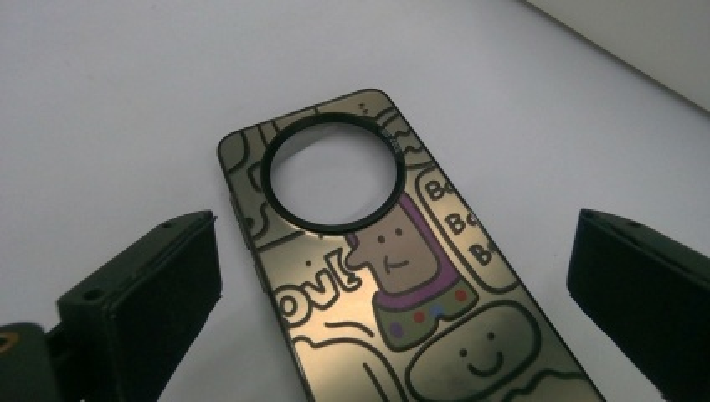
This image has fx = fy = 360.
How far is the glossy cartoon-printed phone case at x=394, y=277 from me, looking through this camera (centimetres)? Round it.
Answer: 12 cm
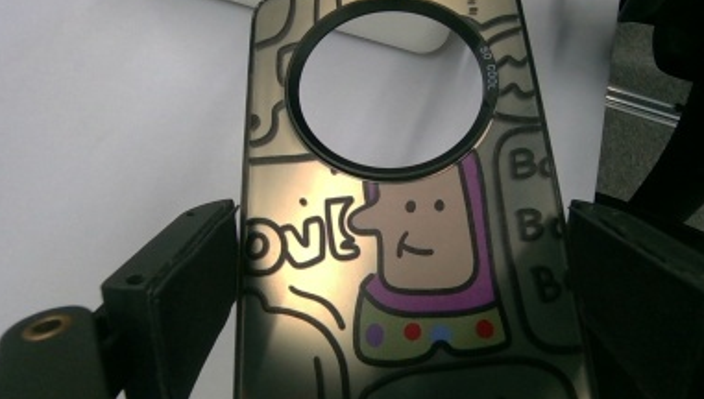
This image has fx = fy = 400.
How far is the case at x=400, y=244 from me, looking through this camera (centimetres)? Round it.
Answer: 9 cm
